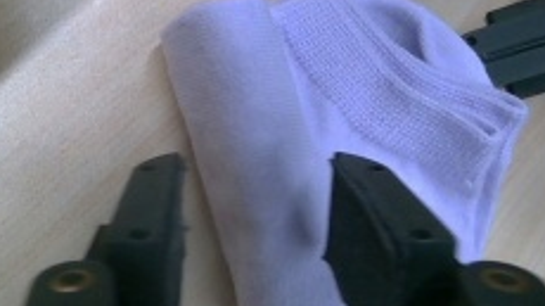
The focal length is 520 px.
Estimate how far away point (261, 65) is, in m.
0.113
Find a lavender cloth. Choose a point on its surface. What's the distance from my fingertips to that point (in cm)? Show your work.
Where the fingertips would meet: at (250, 198), depth ≈ 11.4 cm
Lavender cloth: at (325, 72), depth ≈ 13.3 cm
Ahead = object depth − fingertip depth = 13.3 − 11.4 = 1.9 cm
Right of the fingertips ≈ 2.1 cm
Down from the fingertips ≈ -3.1 cm
Distance = √(ahead² + right² + down²) = √(1.9² + 2.1² + (-3.1)²) = 4.2 cm
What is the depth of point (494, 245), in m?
0.173
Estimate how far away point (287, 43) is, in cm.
13.1
